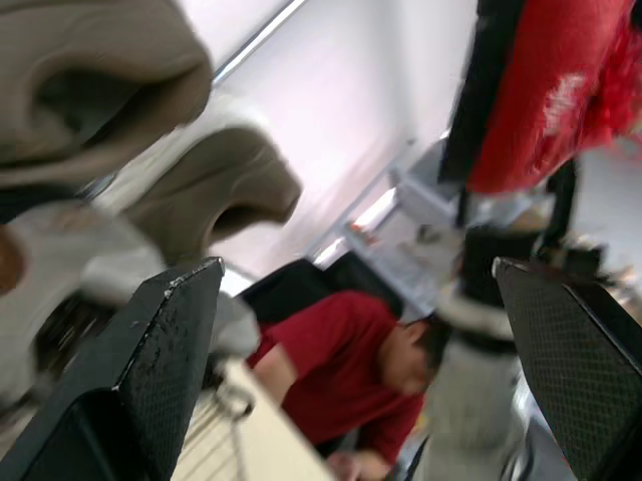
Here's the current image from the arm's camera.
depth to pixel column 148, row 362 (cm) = 6.3
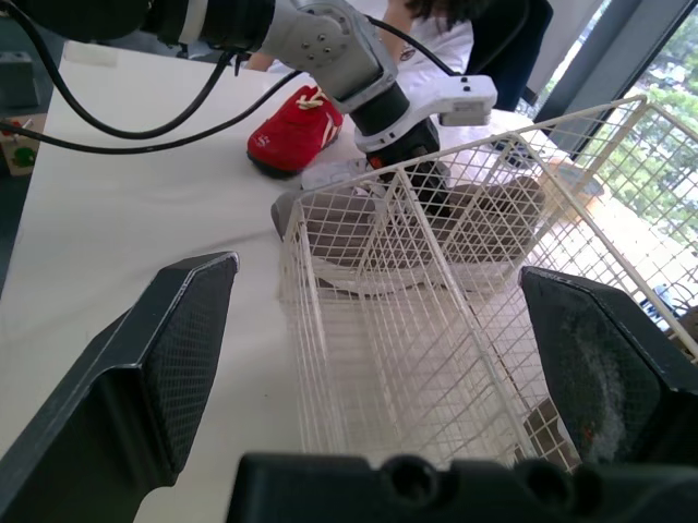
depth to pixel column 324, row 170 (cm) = 47.9
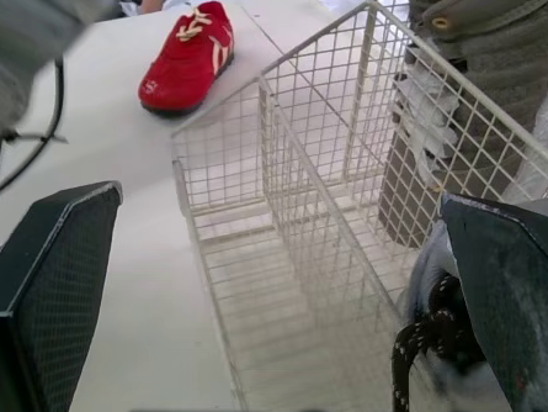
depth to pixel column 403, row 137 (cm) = 29.5
